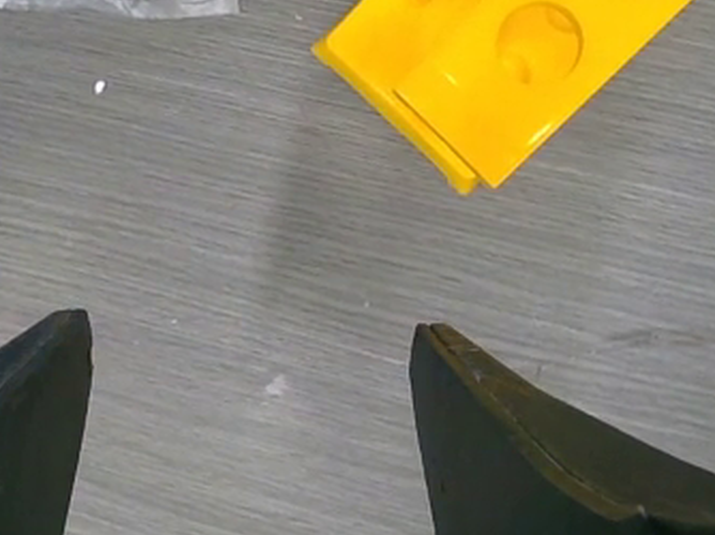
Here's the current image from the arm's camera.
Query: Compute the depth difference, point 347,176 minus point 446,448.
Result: 7.6 in.
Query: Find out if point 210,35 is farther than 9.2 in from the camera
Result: Yep.
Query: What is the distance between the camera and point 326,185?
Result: 12.6 in.
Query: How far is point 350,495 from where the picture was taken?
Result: 13.2 in.
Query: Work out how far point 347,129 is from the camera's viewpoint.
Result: 12.5 in.
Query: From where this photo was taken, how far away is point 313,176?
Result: 12.6 in.
